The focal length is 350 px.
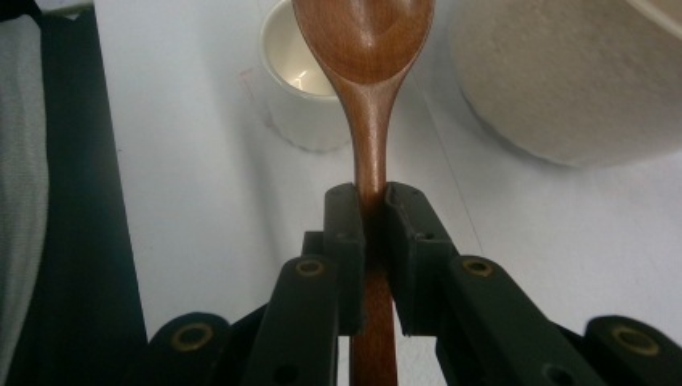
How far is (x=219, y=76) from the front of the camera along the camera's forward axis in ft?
0.751

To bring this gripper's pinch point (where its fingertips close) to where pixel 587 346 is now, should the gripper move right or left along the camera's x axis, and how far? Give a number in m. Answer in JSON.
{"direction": "right", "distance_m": 0.032}

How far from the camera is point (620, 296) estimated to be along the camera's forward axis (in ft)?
0.725

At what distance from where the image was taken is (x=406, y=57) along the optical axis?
93 millimetres

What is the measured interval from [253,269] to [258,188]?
4.8 cm

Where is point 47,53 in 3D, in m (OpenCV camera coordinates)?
(-0.241, -0.114, 0.286)

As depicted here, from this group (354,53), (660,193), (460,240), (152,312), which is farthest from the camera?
(660,193)

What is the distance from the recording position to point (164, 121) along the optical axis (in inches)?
8.59

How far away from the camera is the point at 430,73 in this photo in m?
0.246

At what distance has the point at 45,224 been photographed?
0.845 ft

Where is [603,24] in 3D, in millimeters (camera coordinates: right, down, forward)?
(97, -62, 128)

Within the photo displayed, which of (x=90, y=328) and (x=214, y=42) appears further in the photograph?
(x=90, y=328)

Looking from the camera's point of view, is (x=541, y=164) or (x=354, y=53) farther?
(x=541, y=164)

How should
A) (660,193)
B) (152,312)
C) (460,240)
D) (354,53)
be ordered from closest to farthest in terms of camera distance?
(354,53) < (152,312) < (460,240) < (660,193)

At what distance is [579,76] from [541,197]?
102mm

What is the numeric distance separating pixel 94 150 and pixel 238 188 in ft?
0.468

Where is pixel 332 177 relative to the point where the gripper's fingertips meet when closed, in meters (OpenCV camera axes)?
(-0.014, -0.016, 0.107)

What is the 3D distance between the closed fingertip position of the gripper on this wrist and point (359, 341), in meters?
0.041

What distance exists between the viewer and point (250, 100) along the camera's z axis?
0.745ft

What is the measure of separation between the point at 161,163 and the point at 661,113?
9.97 inches

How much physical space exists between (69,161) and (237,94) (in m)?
0.150

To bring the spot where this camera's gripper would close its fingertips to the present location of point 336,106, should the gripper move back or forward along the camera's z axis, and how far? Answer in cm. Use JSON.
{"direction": "forward", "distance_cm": 5.3}

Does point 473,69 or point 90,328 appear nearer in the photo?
point 473,69

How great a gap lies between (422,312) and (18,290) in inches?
12.17

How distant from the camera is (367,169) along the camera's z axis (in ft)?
0.309

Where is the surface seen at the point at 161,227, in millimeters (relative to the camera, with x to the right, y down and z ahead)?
(-104, 20, 203)

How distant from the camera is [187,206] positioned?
0.207 meters
